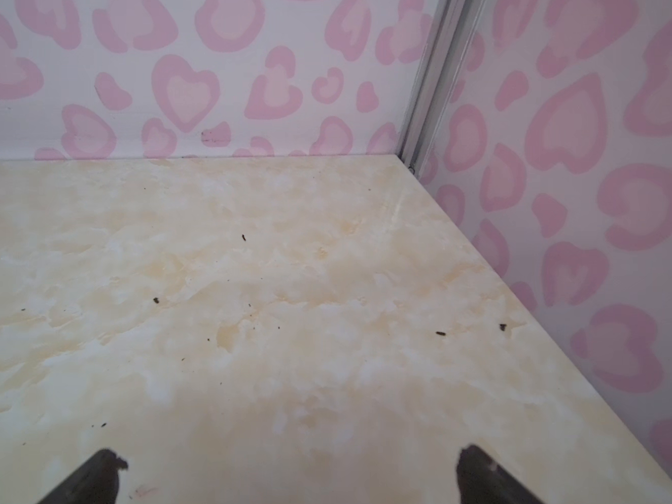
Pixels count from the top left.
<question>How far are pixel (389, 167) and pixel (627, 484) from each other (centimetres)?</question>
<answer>Approximately 33.5 cm.</answer>
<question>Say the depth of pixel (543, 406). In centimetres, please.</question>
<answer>Maybe 23.5 cm.</answer>
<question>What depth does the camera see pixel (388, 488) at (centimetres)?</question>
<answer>About 17.8 cm from the camera.</answer>
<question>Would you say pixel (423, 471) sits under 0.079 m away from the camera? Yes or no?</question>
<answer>No</answer>
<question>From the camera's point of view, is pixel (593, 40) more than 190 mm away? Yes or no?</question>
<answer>Yes</answer>
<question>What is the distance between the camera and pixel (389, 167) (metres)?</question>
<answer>It's roughly 0.445 m from the lens.</answer>
